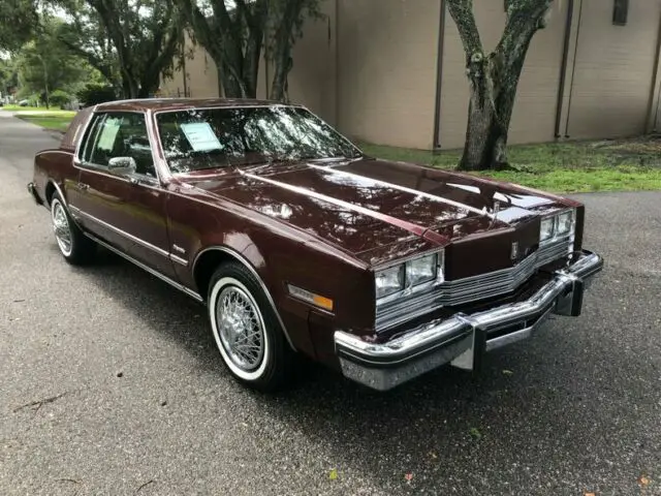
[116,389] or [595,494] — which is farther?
[116,389]

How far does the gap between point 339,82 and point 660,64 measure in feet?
35.5

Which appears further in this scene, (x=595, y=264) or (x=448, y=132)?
(x=448, y=132)

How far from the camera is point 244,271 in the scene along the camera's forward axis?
296 centimetres

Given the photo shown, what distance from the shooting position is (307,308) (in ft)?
8.47

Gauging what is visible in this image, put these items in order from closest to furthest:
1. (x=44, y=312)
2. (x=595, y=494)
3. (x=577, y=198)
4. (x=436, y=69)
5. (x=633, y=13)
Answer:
1. (x=595, y=494)
2. (x=44, y=312)
3. (x=577, y=198)
4. (x=436, y=69)
5. (x=633, y=13)

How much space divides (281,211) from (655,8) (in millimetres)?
20319

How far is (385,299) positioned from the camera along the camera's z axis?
2.48 metres

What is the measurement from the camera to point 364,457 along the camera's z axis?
260 centimetres

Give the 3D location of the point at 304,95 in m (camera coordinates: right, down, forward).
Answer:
(-1.00, -5.79, 21.67)

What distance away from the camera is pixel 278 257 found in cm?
271

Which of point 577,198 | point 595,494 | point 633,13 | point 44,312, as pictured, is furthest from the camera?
point 633,13

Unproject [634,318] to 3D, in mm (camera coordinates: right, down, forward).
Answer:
(2144, 499, 4016)

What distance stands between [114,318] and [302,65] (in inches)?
749

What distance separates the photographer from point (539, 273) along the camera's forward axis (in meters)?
3.23

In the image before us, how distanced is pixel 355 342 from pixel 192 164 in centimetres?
197

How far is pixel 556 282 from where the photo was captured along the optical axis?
3.07 m

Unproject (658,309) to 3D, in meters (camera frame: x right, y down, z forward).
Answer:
(2.40, 0.45, 4.16)

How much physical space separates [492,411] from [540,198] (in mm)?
1355

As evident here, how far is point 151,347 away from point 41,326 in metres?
0.94

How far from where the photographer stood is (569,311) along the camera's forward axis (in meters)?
3.15

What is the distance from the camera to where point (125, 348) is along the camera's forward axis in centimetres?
368

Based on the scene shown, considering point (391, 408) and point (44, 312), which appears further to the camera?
point (44, 312)
